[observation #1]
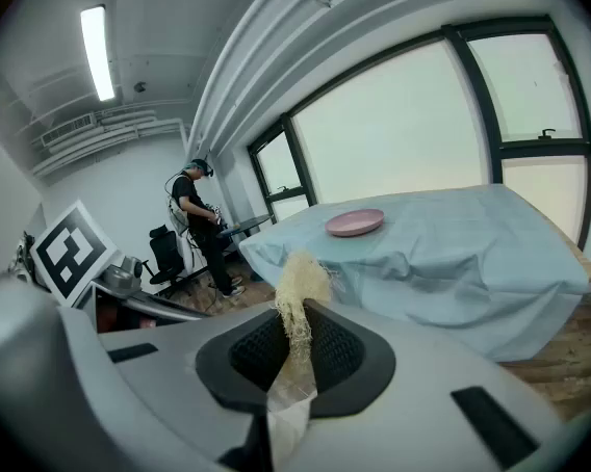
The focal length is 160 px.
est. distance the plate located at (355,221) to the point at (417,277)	40 cm.
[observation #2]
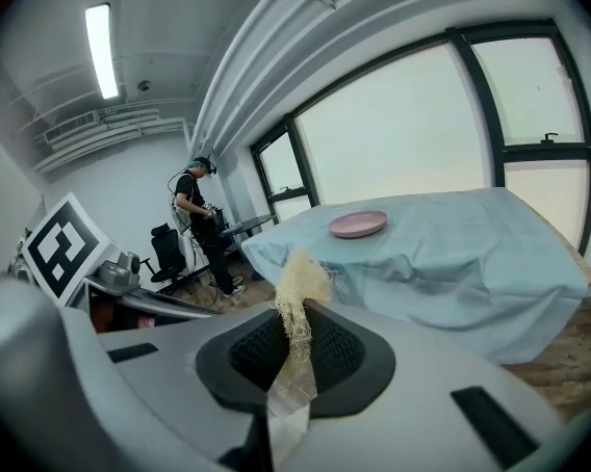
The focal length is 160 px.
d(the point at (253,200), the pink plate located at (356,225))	181 cm.
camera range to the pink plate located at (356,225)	66 cm.
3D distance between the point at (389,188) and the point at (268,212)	170 cm.
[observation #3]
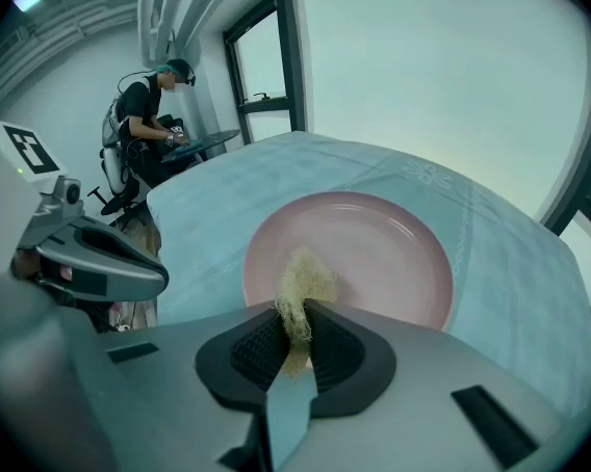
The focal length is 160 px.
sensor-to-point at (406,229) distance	21 cm.
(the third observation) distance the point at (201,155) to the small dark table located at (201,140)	13 cm.
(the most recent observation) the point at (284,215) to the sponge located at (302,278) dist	14 cm.
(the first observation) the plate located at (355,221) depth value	68 cm.
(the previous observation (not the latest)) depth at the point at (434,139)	76 cm.
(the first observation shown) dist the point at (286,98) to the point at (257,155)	105 cm.
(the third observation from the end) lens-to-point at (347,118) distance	110 cm.
